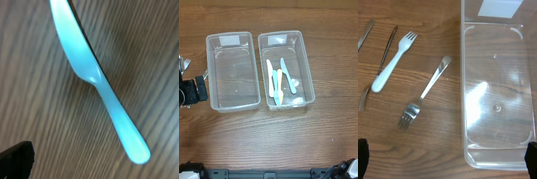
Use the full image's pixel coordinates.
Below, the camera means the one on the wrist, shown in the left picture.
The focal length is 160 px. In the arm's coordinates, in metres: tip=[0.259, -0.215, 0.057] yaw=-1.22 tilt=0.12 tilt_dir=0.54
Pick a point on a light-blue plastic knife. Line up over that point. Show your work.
Light-blue plastic knife: pixel (112, 108)
Going straight down, the gripper lands at: (110, 105)
Error right in the picture: about 0.003 m
Error up in the picture: about -0.003 m
Picture right, in the arm's axes = (cos(yaw), sin(yaw)) = (cos(-1.22), sin(-1.22)) = (0.344, -0.939)
Picture up, in the arm's axes = (-sin(yaw), cos(yaw)) = (0.939, 0.344)
Move = error right * picture right + error up * picture up = 0.003 * (0.344, -0.939) + (-0.003) * (0.939, 0.344) = (-0.002, -0.004) m
New position = tip + move = (0.259, -0.215) + (-0.002, -0.004) = (0.257, -0.219) m
Distance to move = sqrt((-0.002)^2 + (-0.004)^2) = 0.004 m
Already lined up (within 0.02 m)? 0.004 < 0.02, so yes
